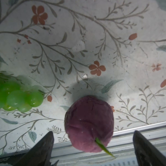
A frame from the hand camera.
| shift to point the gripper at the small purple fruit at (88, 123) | Left 3 mm, up 16 mm |
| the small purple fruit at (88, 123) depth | 88 mm |
